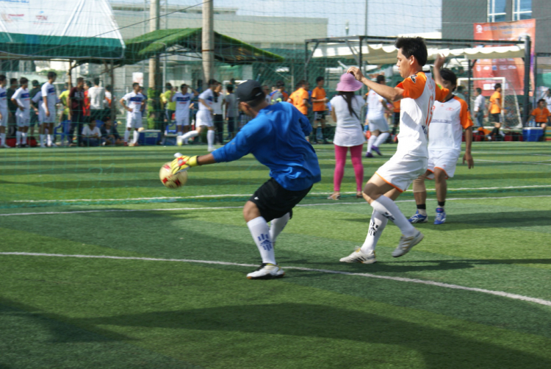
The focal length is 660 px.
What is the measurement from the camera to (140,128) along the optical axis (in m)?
21.9

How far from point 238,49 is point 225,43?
103 centimetres

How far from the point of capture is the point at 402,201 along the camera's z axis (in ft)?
33.1

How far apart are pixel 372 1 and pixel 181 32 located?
9.36 m

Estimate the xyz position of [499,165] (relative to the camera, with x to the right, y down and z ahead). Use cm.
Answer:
(560, -49, 1647)

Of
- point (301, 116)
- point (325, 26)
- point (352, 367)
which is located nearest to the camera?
point (352, 367)

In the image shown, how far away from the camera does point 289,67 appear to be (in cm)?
2203

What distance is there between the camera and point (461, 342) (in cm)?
373

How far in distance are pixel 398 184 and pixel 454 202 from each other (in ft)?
15.3

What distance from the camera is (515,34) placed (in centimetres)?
3117

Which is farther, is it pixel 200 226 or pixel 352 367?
pixel 200 226

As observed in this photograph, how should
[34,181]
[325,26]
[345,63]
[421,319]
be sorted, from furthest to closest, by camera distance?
[345,63], [325,26], [34,181], [421,319]

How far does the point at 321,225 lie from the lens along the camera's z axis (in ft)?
25.6

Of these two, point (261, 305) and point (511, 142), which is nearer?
point (261, 305)

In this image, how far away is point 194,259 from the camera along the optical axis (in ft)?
19.4

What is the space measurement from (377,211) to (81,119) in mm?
17595

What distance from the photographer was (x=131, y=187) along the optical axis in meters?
11.5

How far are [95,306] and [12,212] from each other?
4.83 m

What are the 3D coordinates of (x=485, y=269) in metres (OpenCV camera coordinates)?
(1.77, 0.72, 5.56)

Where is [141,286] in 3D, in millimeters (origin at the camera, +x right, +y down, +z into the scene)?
(-1007, 764, 4953)

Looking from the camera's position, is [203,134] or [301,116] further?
[203,134]

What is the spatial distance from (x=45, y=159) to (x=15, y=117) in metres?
5.21

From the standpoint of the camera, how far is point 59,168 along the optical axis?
14.6 m
